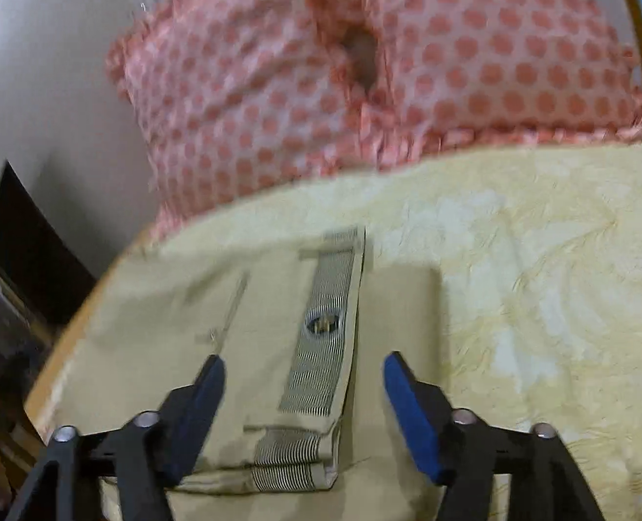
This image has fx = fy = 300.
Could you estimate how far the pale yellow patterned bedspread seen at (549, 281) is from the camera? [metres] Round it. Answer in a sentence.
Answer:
In camera coordinates, the pale yellow patterned bedspread seen at (549, 281) has a depth of 0.15 metres.
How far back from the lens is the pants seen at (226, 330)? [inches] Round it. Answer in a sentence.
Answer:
The z-distance from the camera to the pants seen at (226, 330) is 8 inches.
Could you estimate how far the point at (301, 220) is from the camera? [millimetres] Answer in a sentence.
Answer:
The distance between the lens and the point at (301, 220) is 317 millimetres.
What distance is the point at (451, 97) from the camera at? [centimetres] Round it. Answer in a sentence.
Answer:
The depth of the point at (451, 97) is 28 centimetres.
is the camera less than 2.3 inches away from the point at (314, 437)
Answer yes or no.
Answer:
no
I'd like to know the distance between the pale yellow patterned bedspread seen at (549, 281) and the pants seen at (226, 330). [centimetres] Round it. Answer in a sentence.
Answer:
The estimated distance from the pants seen at (226, 330) to the pale yellow patterned bedspread seen at (549, 281) is 23 centimetres.
